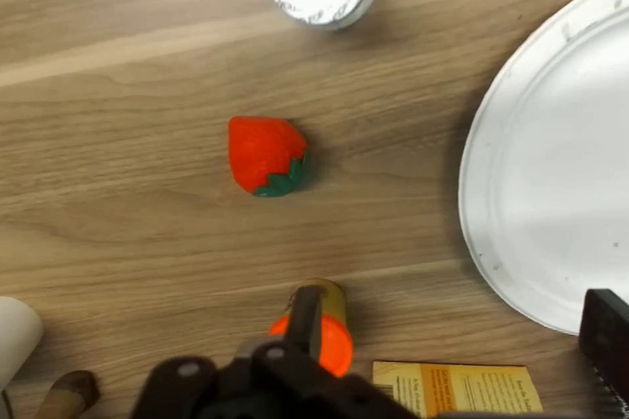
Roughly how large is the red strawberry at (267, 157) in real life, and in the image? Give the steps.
Real size ≈ 4.1 cm
Opposite edges: (267, 118), (267, 196)
Size in the image = 196 - 118 = 78 px
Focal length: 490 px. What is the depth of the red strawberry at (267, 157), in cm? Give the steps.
Depth = focal length * real size / size in the image = 490 * 4.1 / 78 = 25.8 cm
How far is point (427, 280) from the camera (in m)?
0.32
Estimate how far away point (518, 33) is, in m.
0.26
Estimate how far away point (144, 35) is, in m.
0.26
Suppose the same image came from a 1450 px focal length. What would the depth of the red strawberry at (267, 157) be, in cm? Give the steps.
Depth = focal length * real size / size in the image = 1450 * 4.1 / 78 = 76.2 cm
